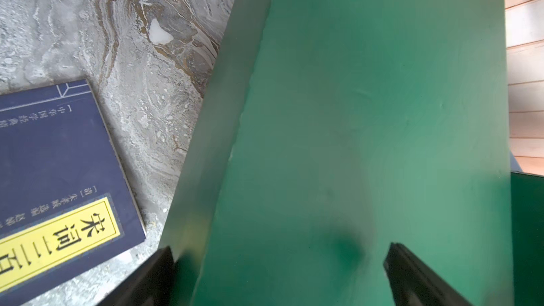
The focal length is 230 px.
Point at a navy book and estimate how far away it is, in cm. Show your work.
Position in the image: (53, 217)
Edges: (19, 92), (56, 285)
Apparent size = √((56 − 19)² + (285 − 92)²) = 197 px
True size ≈ 13.2 cm
Depth = focal length × true size / apparent size = 230 × 13.2 / 197 = 15.4 cm
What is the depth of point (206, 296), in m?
0.06
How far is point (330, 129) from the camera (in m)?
0.09
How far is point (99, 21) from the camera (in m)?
0.18
